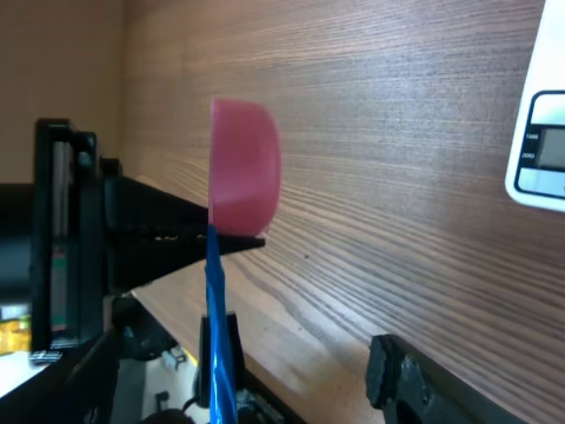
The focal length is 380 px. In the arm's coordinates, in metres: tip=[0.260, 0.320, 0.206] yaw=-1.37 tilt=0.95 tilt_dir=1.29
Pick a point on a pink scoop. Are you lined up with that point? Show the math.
Pink scoop: pixel (246, 154)
Going straight down, the gripper lands at: (528, 261)
Gap right in the image: about -0.061 m
Gap up in the image: about 0.056 m
Image right, in the arm's axes = (cos(yaw), sin(yaw)) = (cos(-1.37), sin(-1.37)) = (0.199, -0.980)
Image up, in the arm's axes = (-sin(yaw), cos(yaw)) = (0.980, 0.199)
Move = gap right * image right + gap up * image up = -0.061 * (0.199, -0.980) + 0.056 * (0.980, 0.199) = (0.043, 0.071) m
Target = tip + move = (0.260, 0.320) + (0.043, 0.071) = (0.303, 0.391) m
Length of the move = sqrt(0.043^2 + 0.071^2) = 0.083 m
Lined up (within 0.02 m)? 0.083 >= 0.02, so no
